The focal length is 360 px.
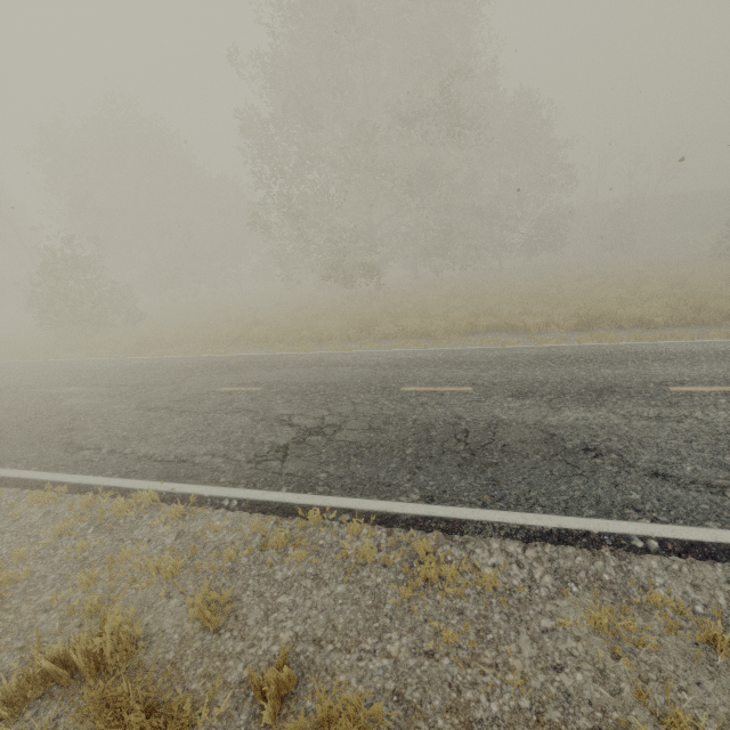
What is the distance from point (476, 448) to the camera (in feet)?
18.2

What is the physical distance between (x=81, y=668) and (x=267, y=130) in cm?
2215

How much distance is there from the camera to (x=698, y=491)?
14.0 ft

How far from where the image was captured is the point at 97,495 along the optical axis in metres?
5.62

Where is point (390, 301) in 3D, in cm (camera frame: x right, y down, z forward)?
(151, -372, 2147)

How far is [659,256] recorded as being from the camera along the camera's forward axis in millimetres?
29453

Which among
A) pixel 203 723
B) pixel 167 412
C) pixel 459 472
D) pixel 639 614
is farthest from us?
pixel 167 412

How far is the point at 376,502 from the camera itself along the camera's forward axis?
15.5 ft

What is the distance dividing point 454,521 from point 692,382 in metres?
5.89

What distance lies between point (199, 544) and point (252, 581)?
3.42 feet

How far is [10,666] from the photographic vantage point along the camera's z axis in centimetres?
335

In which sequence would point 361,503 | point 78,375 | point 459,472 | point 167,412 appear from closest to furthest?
point 361,503 < point 459,472 < point 167,412 < point 78,375

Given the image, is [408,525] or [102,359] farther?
[102,359]

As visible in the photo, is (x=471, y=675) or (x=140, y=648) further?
(x=140, y=648)

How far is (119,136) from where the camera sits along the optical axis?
89.4 feet

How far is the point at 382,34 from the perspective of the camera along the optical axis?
18.5 metres

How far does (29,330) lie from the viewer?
2570cm

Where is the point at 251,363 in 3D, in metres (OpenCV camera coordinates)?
(-3.60, -0.05, 11.56)

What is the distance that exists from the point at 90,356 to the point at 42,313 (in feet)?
18.0

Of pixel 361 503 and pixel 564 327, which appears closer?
pixel 361 503
